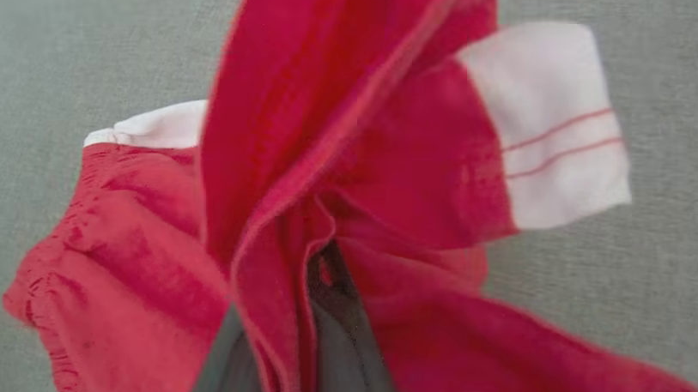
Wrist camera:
<question>Which would the camera see as farther away: the surface at x=3, y=83 or the surface at x=9, y=391?</question>
<answer>surface at x=3, y=83</answer>
<question>Report the depth value at the surface at x=597, y=266. Give it in centimeters.</question>
<answer>16.8</answer>
<question>Which sits further from the lens, the surface at x=647, y=352 or the surface at x=201, y=71?</question>
<answer>surface at x=201, y=71</answer>
<question>Where along the depth axis is the surface at x=87, y=83, counting from the camera (centimeters)?</question>
<answer>23.3</answer>
<question>how far is it the surface at x=3, y=83 to the surface at x=9, y=391
Give it in centimeters.</question>
<answer>19.1</answer>
<question>What is the distance between the camera and the surface at x=27, y=243 (centimeters)?</question>
<answer>21.1</answer>
